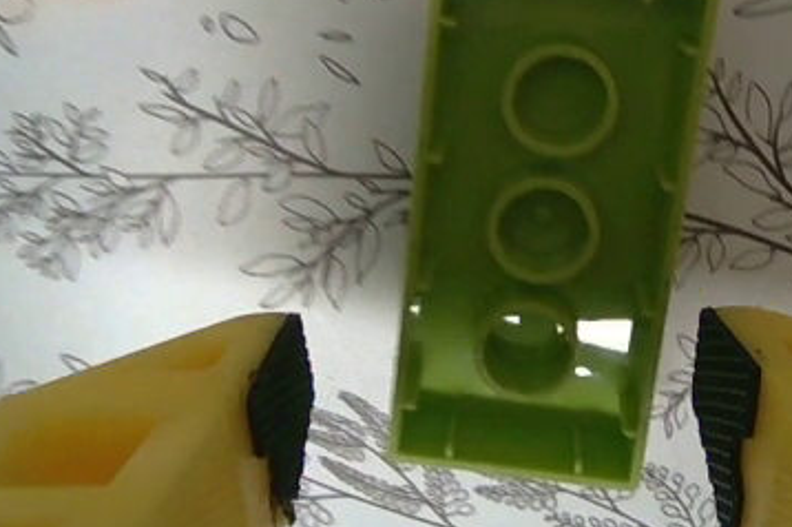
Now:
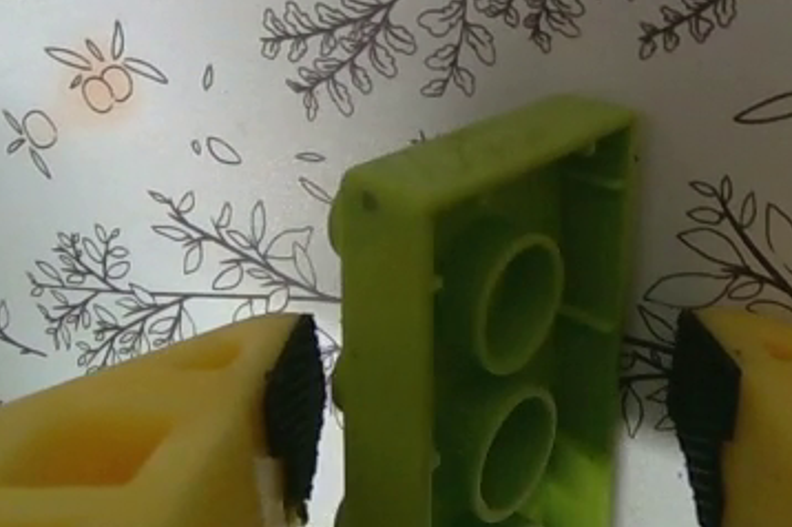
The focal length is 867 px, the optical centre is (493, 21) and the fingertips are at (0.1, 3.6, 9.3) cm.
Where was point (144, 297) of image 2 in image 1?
[119, 181]
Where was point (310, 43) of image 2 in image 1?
out of view
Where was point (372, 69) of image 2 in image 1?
out of view
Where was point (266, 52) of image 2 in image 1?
out of view
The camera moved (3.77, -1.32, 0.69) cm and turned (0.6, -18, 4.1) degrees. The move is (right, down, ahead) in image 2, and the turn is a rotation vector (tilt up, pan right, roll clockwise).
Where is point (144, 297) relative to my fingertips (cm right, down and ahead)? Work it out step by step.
Match in image 1: (119, 181)
Lens distortion: small
Corrected for the turn = (119, 181) rotated by (-0.6, 18, -4.1) degrees = (423, 193)
Disparity in x = 423 - 144 = 279 px
Pixels from centre = 423 - 493 = -70 px
Depth = (focal length * move right - pixels from centre * move ahead) / disparity = (867 * 3.77 - (-70) * 0.69) / 279 = (3268.59 - (-48.3)) / 279 = 3316.89 / 279 = 11.9 cm
Right of the camera = (x - centre x) * depth / focal length = (144 - 493) * 11.9 / 867 = -4.8 cm
Down from the camera = (y - centre y) * depth / focal length = (297 - 21) * 11.9 / 867 = 3.8 cm
From the fingertips = (right, down, depth) - fingertips = (-4.8, 3.8, 11.9) - (0.1, 3.6, 9.3) = (-4.9, 0.2, 2.6) cm
Would the fingertips close on that exact spot? no
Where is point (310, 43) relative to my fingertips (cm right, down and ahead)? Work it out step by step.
Match in image 1: out of view, so can't triangulate
Depth by eye: about 10.2 cm
Right of the camera = (x - centre x) * depth / focal length = (310 - 493) * 10.2 / 867 = -2.2 cm
Down from the camera = (y - centre y) * depth / focal length = (43 - 21) * 10.2 / 867 = 0.3 cm
From the fingertips = (right, down, depth) - fingertips = (-2.2, 0.3, 10.2) - (0.1, 3.6, 9.3) = (-2.3, -3.3, 0.9) cm
Would the fingertips close on that exact spot? no
